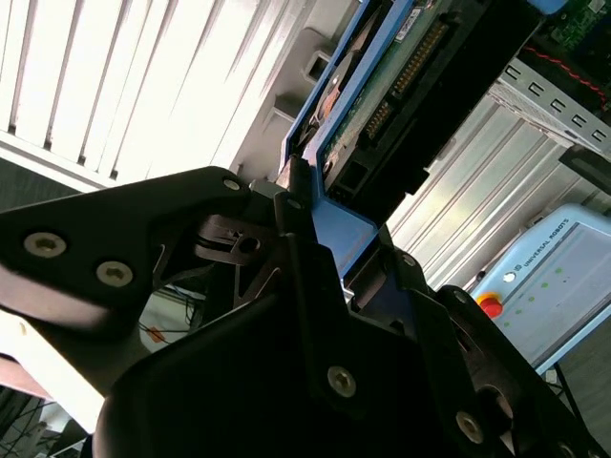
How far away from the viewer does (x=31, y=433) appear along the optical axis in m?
1.925

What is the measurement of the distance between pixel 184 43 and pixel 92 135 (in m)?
0.161

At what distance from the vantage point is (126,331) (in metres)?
0.070

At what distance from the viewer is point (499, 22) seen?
104 millimetres

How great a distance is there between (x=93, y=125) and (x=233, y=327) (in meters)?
0.455

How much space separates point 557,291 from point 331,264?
0.584 meters

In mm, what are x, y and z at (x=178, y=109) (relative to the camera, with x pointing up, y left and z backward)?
(134, 144, -429)

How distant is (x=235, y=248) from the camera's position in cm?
10.7

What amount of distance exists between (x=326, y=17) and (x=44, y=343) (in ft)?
1.313

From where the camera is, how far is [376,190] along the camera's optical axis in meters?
0.130

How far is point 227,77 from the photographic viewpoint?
412mm

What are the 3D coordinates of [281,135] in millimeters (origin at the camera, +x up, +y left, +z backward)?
(106, 27, -438)

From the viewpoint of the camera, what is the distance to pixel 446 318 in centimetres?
9.9

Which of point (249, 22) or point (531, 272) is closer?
point (249, 22)

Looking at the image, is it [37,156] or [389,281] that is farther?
[37,156]

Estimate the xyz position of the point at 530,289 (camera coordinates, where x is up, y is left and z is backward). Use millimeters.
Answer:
(-90, -324, -537)

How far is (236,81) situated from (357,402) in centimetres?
40.7

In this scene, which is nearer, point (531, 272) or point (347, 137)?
point (347, 137)

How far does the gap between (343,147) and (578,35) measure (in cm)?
39.4

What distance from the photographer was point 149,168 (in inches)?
18.42

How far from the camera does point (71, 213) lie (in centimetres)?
7.6

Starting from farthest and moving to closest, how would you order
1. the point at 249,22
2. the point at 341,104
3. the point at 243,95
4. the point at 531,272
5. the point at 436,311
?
the point at 531,272, the point at 243,95, the point at 249,22, the point at 341,104, the point at 436,311

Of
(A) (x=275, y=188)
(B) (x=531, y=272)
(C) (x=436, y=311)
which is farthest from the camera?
(B) (x=531, y=272)
